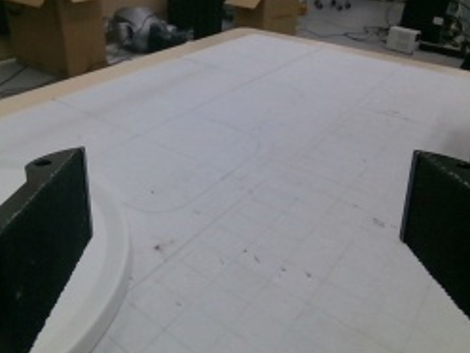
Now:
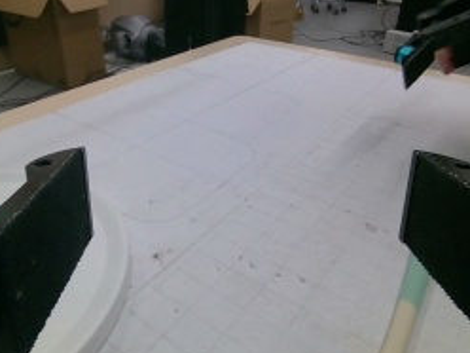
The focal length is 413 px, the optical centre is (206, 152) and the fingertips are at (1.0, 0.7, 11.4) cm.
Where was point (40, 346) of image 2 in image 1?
[39, 342]
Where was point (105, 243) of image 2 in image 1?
[105, 233]
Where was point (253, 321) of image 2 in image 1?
[257, 316]
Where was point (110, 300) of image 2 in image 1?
[110, 293]
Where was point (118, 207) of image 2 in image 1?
[119, 197]
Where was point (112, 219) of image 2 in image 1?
[113, 209]
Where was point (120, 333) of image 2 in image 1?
[119, 325]
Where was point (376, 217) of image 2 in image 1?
[384, 212]
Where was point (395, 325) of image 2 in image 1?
[403, 323]
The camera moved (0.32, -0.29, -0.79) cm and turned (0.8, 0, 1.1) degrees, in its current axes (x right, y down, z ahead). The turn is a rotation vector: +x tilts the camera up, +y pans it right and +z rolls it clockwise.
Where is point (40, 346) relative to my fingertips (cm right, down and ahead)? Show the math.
Same point in image 1: (39, 342)
Lens distortion: small
Corrected for the turn = (39, 342) rotated by (-0.8, 0, -1.1) degrees = (42, 352)
Parallax in y = 352 - 346 = 6 px, too small to triangulate
Depth ≈ 18.8 cm
Right of the camera = (x - centre x) * depth / focal length = (40 - 206) * 18.8 / 413 = -7.6 cm
Down from the camera = (y - centre y) * depth / focal length = (346 - 152) * 18.8 / 413 = 8.8 cm
Offset = (right, down, depth) - fingertips = (-7.6, 8.8, 18.8) - (1.0, 0.7, 11.4) = (-8.6, 8.1, 7.4) cm
Between the fingers? no
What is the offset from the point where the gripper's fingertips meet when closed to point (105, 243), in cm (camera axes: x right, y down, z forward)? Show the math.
Same point in image 1: (105, 233)
Lens distortion: small
Corrected for the turn = (105, 233) rotated by (-0.8, 0, -1.1) degrees = (106, 241)
Parallax in y = 241 - 243 = -2 px, too small to triangulate
Depth ≈ 25.0 cm
Right of the camera = (x - centre x) * depth / focal length = (105 - 206) * 25.0 / 413 = -6.1 cm
Down from the camera = (y - centre y) * depth / focal length = (243 - 152) * 25.0 / 413 = 5.5 cm
Offset = (right, down, depth) - fingertips = (-6.1, 5.5, 25.0) - (1.0, 0.7, 11.4) = (-7.1, 4.8, 13.6) cm
Between the fingers? no
